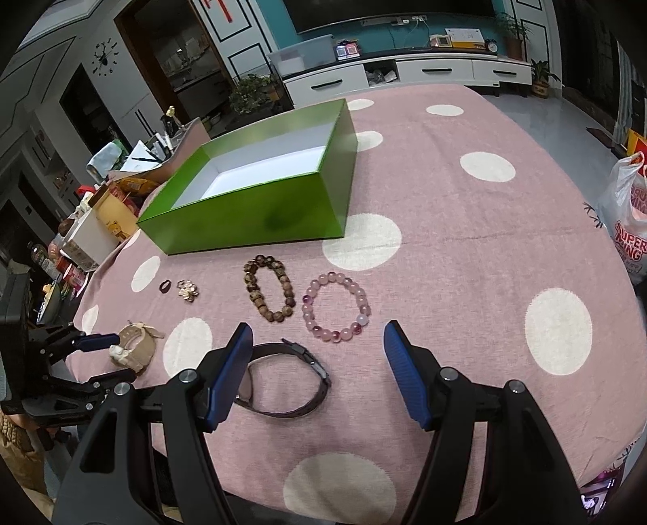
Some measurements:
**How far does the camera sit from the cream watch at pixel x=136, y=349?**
roughly 198 mm

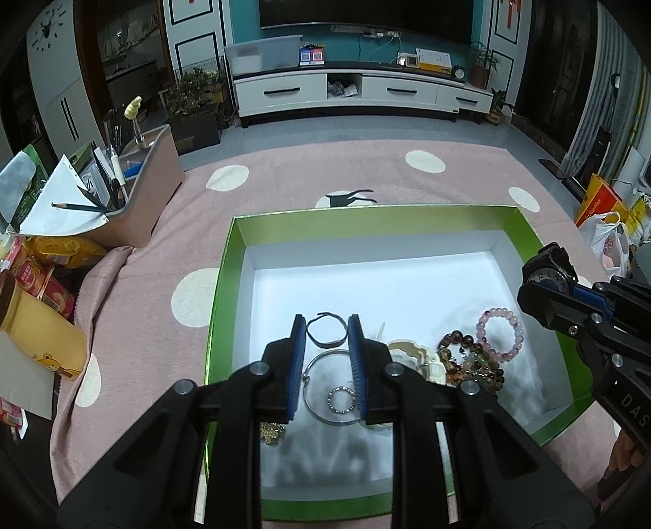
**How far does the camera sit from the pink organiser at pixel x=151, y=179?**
roughly 271 mm

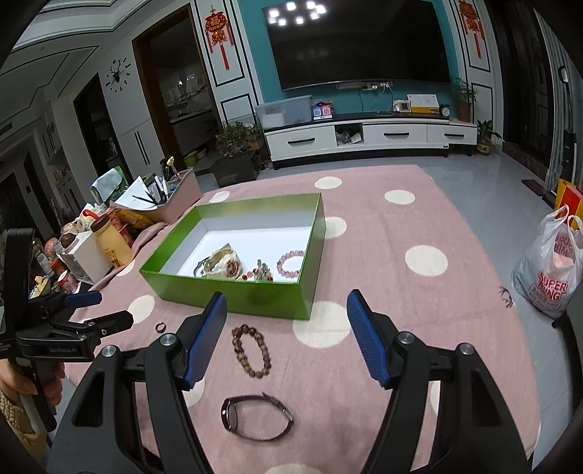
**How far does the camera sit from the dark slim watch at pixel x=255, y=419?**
roughly 175 mm

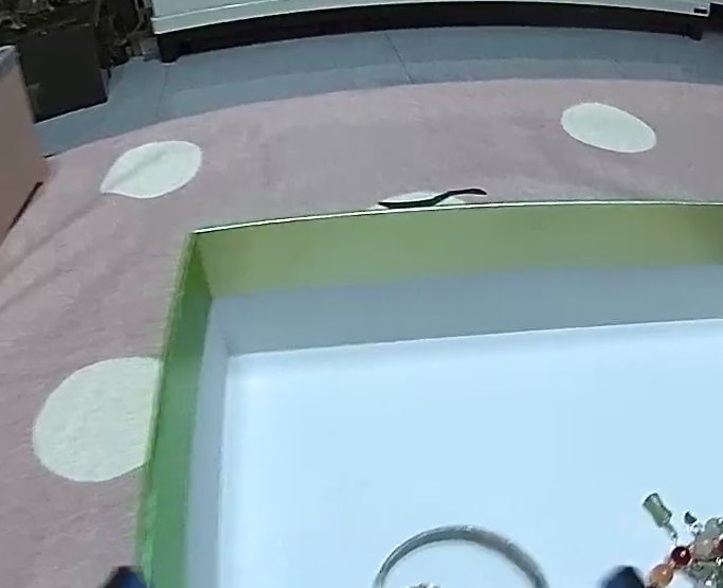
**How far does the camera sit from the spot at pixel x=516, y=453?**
roughly 247 mm

